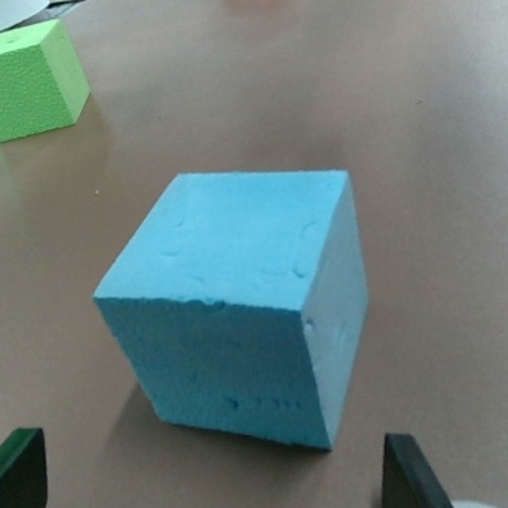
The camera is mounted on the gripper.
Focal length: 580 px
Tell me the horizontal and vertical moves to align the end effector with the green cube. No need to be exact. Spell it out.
six inches to the left and six inches up
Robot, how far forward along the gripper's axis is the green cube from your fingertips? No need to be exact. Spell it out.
ten inches
